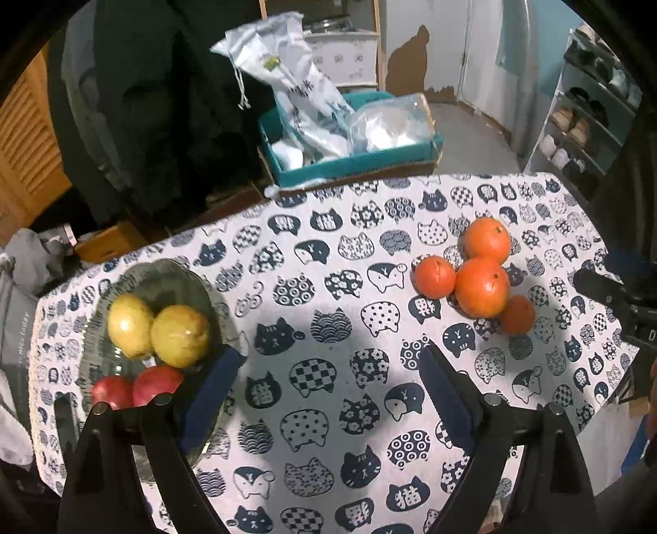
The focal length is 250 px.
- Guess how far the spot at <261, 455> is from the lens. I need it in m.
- From the viewpoint of this photo, the spot at <261, 455> is 0.180 m away.
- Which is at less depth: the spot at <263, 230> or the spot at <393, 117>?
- Of the spot at <393, 117> and the spot at <263, 230>, the one nearer the lens is the spot at <263, 230>.
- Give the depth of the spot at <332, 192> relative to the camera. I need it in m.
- Relative to the camera, the spot at <332, 192> sits at a depth of 0.313 m.
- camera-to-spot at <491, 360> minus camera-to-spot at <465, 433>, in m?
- Relative to the camera, the spot at <491, 360> is deeper than the spot at <465, 433> by 0.156 m.
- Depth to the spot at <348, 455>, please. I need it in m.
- The image puts the spot at <348, 455> at a depth of 0.168 m.
